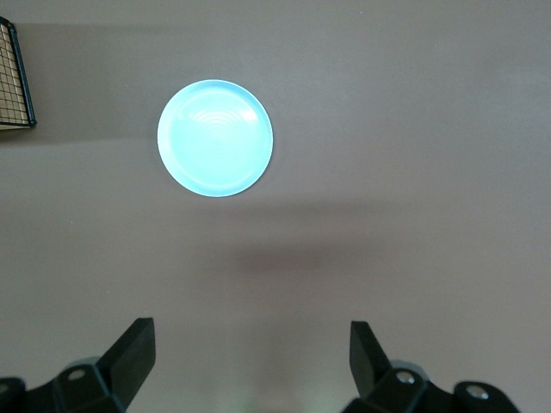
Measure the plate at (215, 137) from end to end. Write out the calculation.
Physical size ≈ 18.7 cm
Endpoints: (215, 80), (215, 196)
Apparent size = 196 - 80 = 116 px
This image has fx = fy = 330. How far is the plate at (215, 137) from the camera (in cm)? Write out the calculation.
Depth = focal length * physical size / apparent size = 330 * 18.7 / 116 = 53.2 cm
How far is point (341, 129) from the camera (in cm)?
55.2
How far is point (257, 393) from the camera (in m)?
0.651
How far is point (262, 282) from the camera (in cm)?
60.4
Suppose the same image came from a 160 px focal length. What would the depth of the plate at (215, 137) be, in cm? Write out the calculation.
Depth = focal length * physical size / apparent size = 160 * 18.7 / 116 = 25.8 cm
